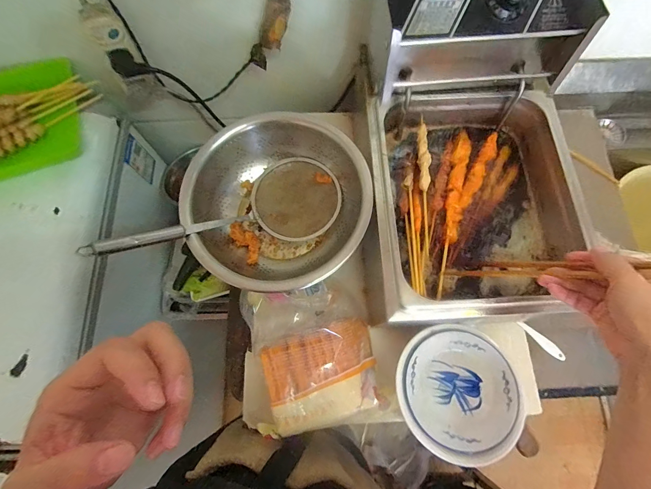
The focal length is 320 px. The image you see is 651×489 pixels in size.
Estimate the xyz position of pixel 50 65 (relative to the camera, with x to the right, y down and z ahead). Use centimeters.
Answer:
(-54.4, -35.5, 64.2)

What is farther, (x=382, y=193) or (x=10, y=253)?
(x=10, y=253)

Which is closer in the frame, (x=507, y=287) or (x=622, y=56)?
(x=507, y=287)

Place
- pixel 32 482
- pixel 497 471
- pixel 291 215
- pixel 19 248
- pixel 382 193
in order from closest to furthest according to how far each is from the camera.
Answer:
pixel 32 482 → pixel 382 193 → pixel 291 215 → pixel 19 248 → pixel 497 471

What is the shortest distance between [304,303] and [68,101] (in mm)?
584

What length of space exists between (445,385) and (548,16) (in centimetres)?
49.6

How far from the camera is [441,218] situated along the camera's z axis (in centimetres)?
50.1

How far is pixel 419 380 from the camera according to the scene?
1.451 feet

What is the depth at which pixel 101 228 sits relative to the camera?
59.0 cm

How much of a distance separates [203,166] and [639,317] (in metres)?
0.523

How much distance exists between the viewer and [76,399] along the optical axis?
0.178 metres

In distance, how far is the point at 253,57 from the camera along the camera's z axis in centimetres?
57.5

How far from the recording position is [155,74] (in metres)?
0.603

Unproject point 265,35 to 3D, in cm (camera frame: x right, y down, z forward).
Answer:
(-9.8, -34.0, 52.7)

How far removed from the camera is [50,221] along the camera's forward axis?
0.557 meters

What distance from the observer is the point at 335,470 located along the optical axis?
1.418ft

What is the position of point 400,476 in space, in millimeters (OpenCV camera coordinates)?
(188, 578, 807)

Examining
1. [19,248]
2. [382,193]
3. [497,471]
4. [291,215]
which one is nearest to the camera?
[382,193]

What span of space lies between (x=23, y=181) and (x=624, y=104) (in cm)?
121.8

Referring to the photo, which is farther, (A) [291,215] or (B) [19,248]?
(B) [19,248]

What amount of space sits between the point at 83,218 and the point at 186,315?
29.4cm

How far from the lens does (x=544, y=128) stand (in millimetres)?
475

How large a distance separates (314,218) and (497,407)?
0.366 meters
